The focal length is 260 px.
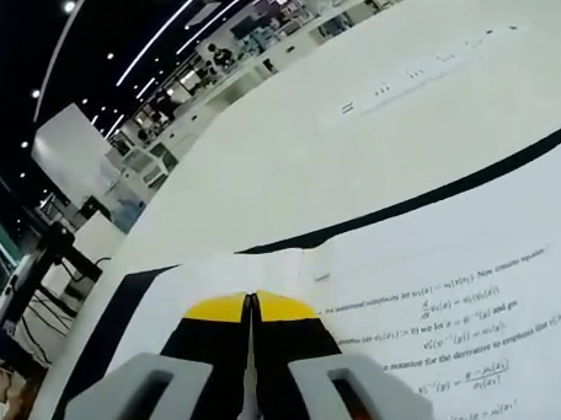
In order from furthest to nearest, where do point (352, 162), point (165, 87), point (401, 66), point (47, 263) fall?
point (165, 87) → point (47, 263) → point (401, 66) → point (352, 162)

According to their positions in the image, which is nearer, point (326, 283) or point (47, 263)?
point (326, 283)

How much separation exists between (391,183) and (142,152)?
312.4 cm

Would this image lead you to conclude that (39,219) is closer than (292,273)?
No

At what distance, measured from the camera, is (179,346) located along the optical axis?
6.7 cm

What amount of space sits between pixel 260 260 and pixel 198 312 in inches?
3.27

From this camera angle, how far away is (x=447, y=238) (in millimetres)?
97

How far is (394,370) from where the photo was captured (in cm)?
7.5

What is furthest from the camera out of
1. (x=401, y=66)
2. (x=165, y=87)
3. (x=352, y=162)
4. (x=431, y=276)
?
(x=165, y=87)

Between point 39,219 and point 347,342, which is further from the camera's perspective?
point 39,219

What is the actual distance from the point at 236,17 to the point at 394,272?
243.27 inches

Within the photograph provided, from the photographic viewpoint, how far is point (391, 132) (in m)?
0.189

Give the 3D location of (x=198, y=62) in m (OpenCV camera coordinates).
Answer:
(-1.626, -3.047, 4.538)

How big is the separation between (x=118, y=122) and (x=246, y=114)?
17.622ft

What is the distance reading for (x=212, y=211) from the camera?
0.300 meters

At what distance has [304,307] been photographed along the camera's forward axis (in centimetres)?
10.0

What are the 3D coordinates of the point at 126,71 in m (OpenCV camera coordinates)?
(-3.111, -2.808, 4.080)

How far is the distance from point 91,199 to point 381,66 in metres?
4.410

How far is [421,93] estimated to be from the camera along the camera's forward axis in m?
0.194

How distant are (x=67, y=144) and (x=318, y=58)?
449.0 centimetres

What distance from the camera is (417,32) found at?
301 millimetres

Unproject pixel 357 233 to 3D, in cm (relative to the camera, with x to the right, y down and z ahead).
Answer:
(4.1, 1.3, 13.3)

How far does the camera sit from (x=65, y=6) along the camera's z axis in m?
1.353
